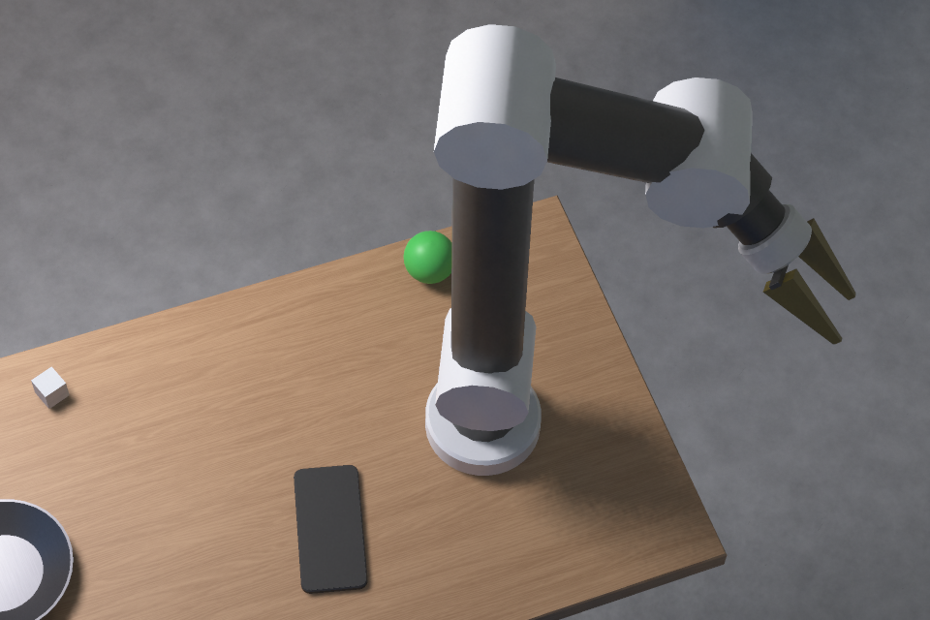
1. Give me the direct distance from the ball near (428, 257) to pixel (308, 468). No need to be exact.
0.3 m.
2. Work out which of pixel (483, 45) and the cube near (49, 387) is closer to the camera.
Pixel (483, 45).
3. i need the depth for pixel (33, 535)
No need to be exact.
2.4 m.
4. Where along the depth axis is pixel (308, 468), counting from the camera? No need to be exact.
2.4 m.
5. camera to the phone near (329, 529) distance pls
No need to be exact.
2.4 m.
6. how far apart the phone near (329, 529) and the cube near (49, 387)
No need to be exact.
0.4 m.
